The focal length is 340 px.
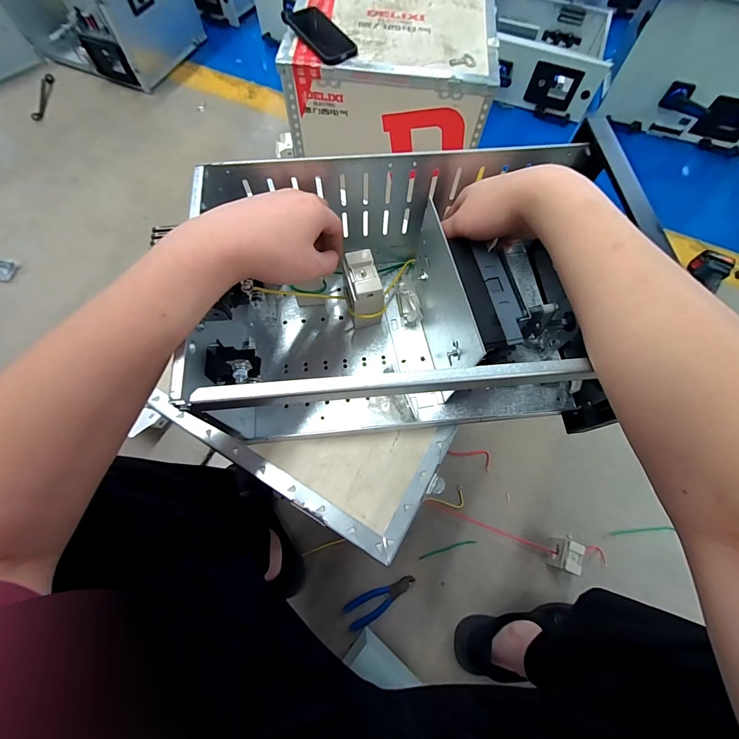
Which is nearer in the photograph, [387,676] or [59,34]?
[387,676]

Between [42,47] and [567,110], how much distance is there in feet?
6.981

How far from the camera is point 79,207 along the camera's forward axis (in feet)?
3.664

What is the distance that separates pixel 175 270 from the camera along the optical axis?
0.775 feet

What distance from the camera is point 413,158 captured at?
0.349 meters

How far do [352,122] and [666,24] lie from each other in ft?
3.788

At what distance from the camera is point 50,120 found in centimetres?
129.5

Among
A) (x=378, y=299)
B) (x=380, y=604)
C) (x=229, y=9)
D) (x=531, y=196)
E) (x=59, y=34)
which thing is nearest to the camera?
(x=531, y=196)

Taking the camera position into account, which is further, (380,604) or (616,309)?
(380,604)

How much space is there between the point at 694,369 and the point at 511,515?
739mm

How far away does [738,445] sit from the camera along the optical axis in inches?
7.29

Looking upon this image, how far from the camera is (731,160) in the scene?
1.301 metres

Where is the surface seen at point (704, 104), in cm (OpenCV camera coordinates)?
(118.2, -93.3, 120.0)

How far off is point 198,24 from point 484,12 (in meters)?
1.389

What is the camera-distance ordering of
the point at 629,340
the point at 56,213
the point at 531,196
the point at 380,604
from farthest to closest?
the point at 56,213 → the point at 380,604 → the point at 531,196 → the point at 629,340

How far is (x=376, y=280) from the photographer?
388 millimetres

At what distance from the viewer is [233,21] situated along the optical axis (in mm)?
1540

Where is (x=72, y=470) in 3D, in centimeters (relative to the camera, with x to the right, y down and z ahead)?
(-19.9, 6.8, 22.8)

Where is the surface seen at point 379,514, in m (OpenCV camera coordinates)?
(0.011, 0.160, 0.377)

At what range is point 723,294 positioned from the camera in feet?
3.488

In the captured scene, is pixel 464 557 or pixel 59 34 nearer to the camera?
pixel 464 557

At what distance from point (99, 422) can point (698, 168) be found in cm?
202.9

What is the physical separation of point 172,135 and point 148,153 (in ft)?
0.420
